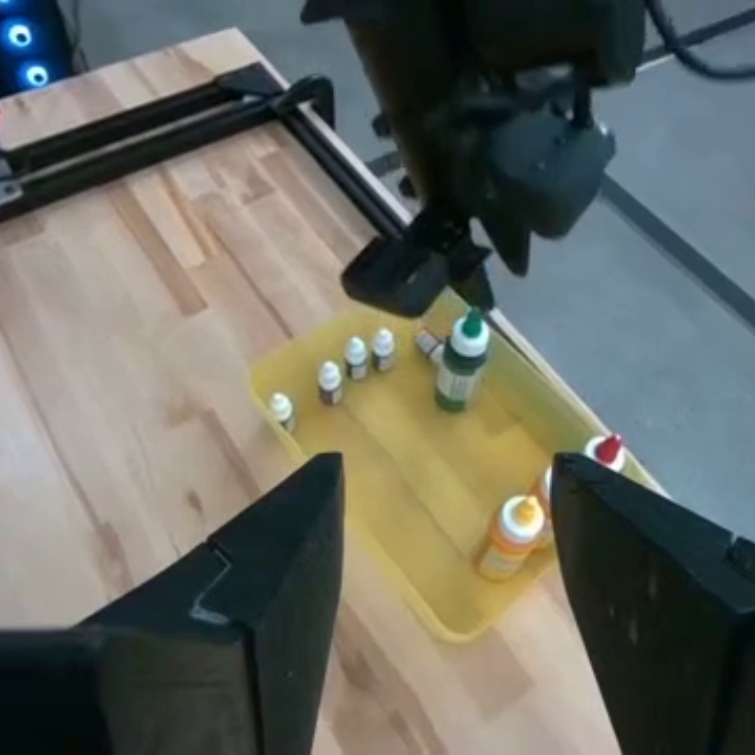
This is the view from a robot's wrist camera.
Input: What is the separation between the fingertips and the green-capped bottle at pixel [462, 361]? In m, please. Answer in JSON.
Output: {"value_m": 0.415}
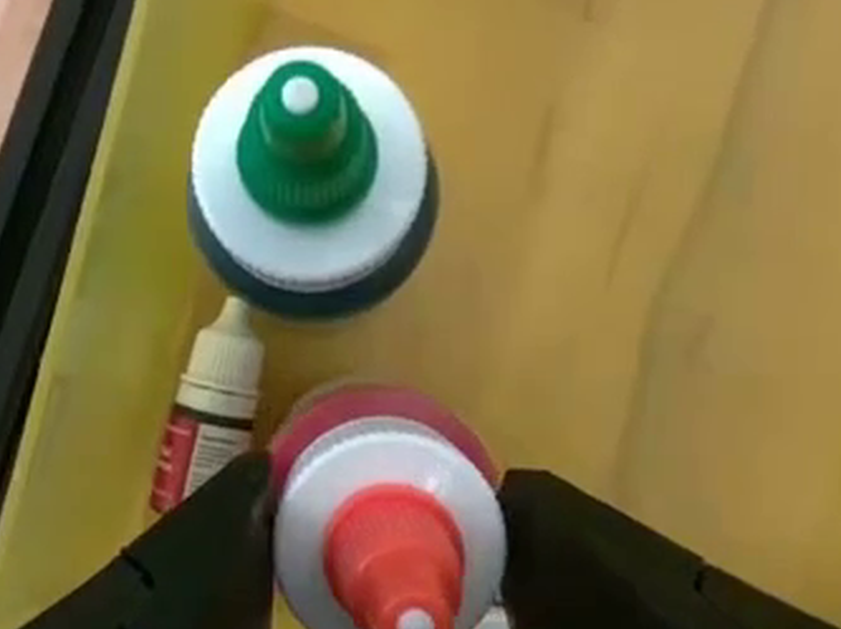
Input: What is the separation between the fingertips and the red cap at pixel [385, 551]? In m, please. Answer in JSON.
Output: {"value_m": 0.026}
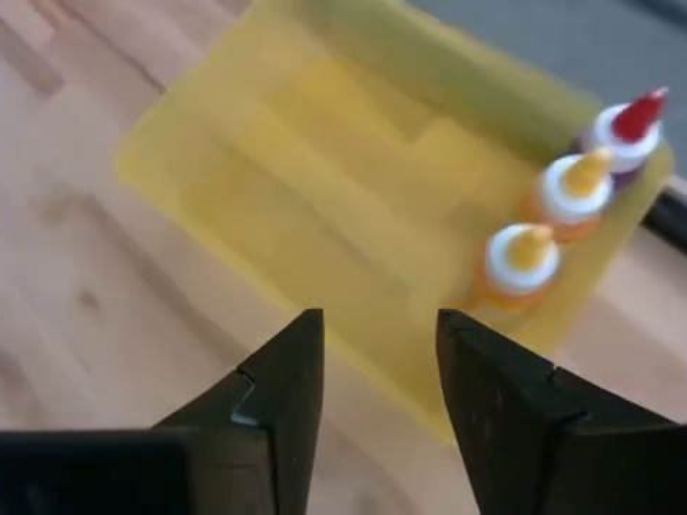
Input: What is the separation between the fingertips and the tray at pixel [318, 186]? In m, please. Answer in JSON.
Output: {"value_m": 0.222}
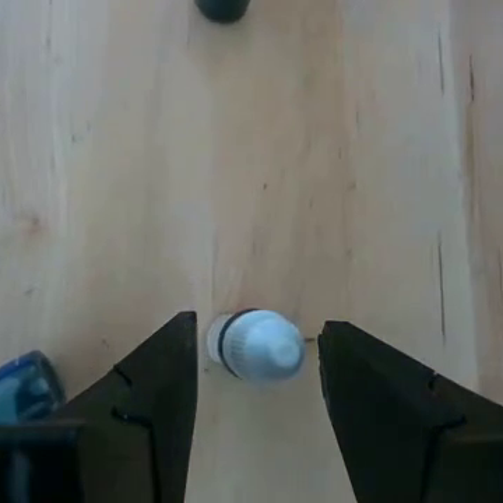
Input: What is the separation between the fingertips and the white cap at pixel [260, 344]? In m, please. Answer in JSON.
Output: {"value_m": 0.007}
